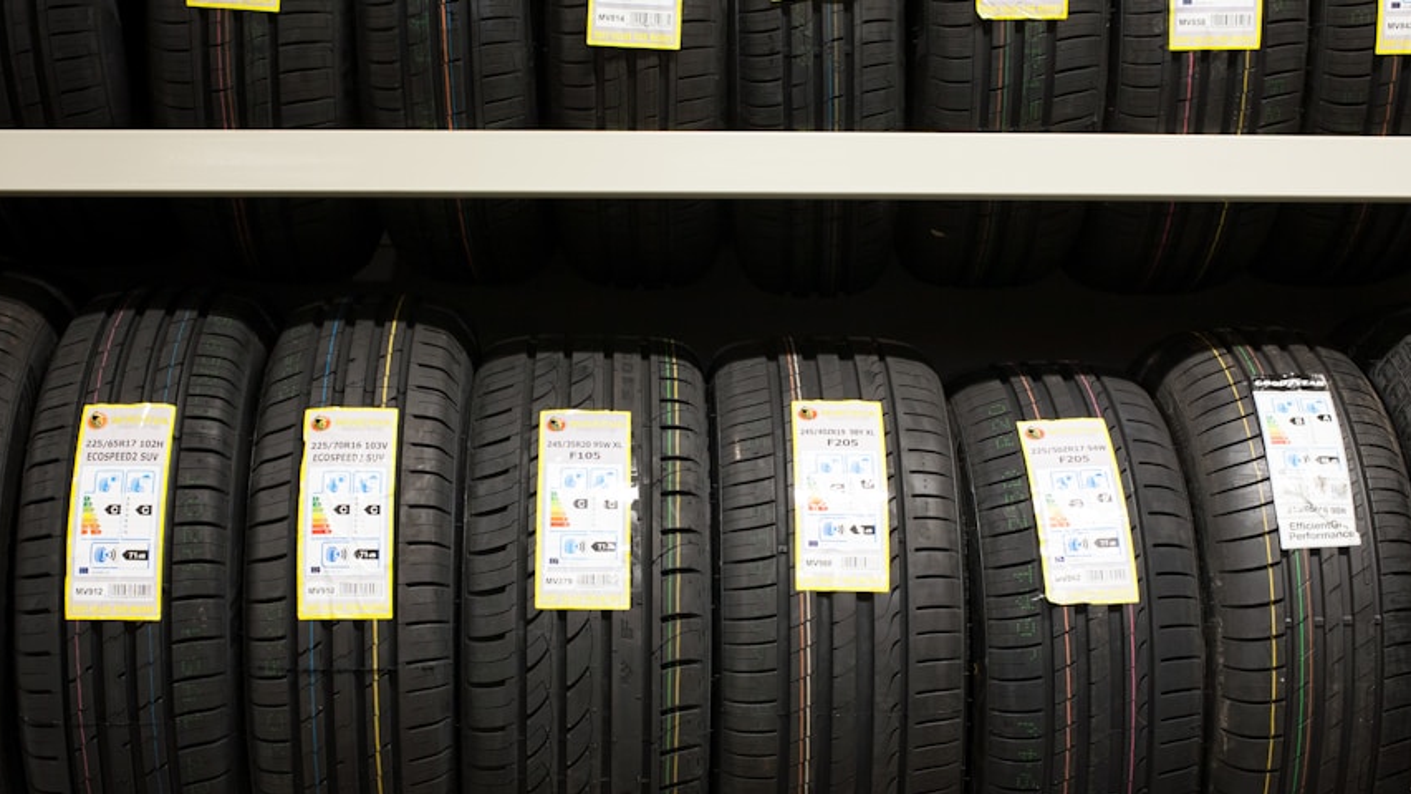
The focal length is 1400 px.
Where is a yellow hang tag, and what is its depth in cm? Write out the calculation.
Position in the image: (120, 513)
Endpoints: (110, 619), (130, 405)
Apparent size = √((130 - 110)² + (619 - 405)²) = 215 px
Real size ≈ 20.5 cm
Distance = focal length · real size / apparent size = 1400 · 20.5 / 215 = 133.5 cm
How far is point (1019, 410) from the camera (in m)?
1.45
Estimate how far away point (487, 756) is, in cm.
133.3
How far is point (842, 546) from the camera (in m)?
1.34
